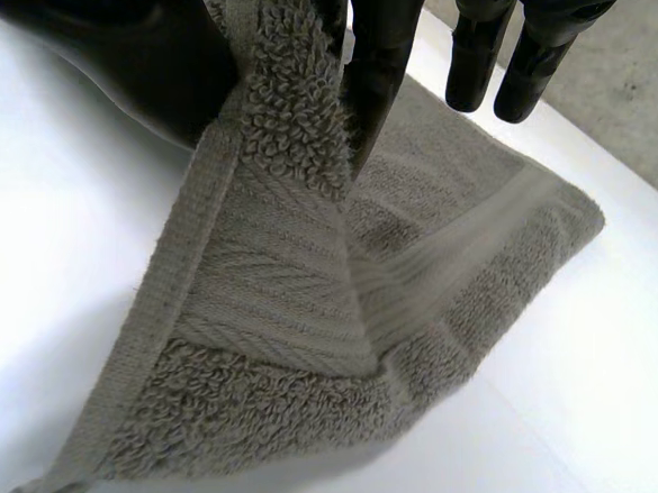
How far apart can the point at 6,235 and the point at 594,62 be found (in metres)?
0.693

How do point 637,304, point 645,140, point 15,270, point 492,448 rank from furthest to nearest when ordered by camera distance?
1. point 645,140
2. point 637,304
3. point 492,448
4. point 15,270

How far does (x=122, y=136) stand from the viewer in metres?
0.202

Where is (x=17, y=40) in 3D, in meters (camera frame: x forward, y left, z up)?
(0.216, 0.154, 0.102)

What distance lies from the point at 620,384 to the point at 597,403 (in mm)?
32

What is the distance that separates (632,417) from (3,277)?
29.6 centimetres

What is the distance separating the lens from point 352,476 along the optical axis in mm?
150

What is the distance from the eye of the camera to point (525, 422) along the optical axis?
7.90 inches

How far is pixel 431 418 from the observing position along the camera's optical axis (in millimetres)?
176

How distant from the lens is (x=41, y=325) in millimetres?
140

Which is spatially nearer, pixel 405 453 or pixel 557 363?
pixel 405 453

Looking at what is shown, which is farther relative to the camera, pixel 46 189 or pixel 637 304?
pixel 637 304

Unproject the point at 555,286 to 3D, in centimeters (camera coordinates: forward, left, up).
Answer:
(28.6, -14.6, -2.6)

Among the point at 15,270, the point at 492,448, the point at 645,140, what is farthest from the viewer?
the point at 645,140

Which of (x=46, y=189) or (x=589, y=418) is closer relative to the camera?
(x=46, y=189)

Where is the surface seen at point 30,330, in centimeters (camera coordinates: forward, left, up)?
(13.8, 9.4, -2.7)

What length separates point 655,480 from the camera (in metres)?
0.213

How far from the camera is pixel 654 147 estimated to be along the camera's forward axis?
58.0 centimetres

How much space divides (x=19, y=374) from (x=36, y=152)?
9.6 cm

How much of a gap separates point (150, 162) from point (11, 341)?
9.5cm

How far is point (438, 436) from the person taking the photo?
175mm

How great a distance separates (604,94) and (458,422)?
0.596 metres

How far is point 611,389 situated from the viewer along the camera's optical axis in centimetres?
24.4
